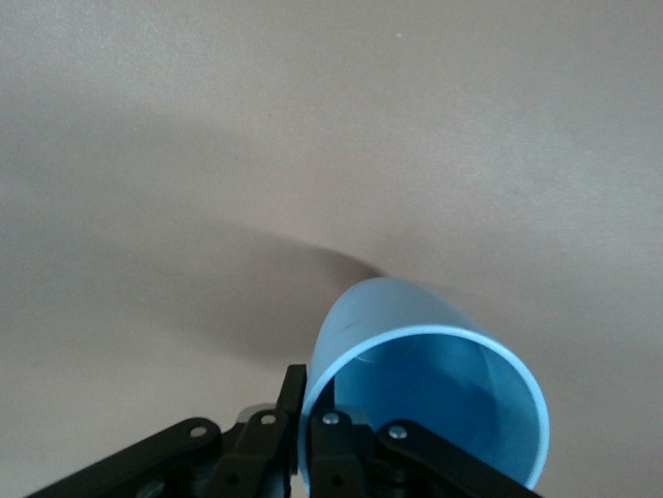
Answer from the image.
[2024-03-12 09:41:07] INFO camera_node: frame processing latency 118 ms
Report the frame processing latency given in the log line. 118 ms
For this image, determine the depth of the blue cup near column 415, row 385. roughly 19.7 centimeters
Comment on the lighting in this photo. The lighting is dim and soft, with a blurred shadow falling on the plain surface.
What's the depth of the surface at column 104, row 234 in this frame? roughly 21.8 centimeters
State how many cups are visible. There is one cup.
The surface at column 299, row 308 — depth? roughly 23.0 centimeters
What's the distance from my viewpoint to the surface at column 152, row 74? roughly 20.0 centimeters
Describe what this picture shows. A black robotic gripper holds the rim of a light blue cup, with one finger inside it, against a plain grey-beige surface.
